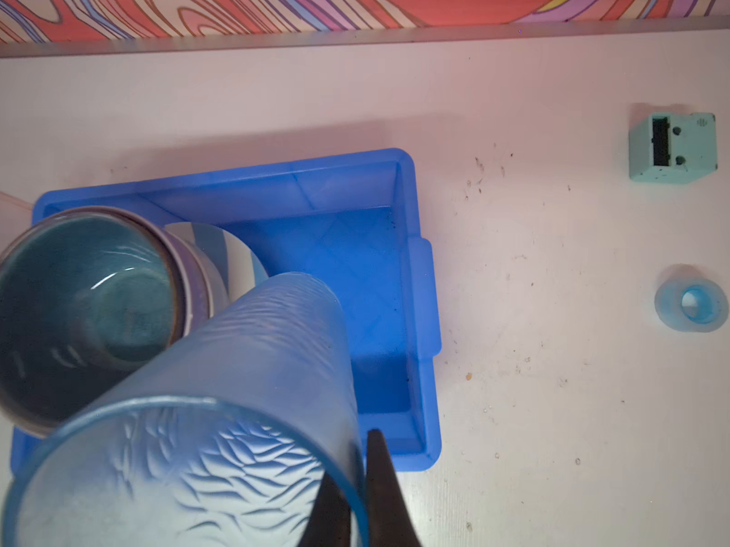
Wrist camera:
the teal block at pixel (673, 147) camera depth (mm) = 313
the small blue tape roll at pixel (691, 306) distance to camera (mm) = 318
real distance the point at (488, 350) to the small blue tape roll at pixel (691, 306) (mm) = 207
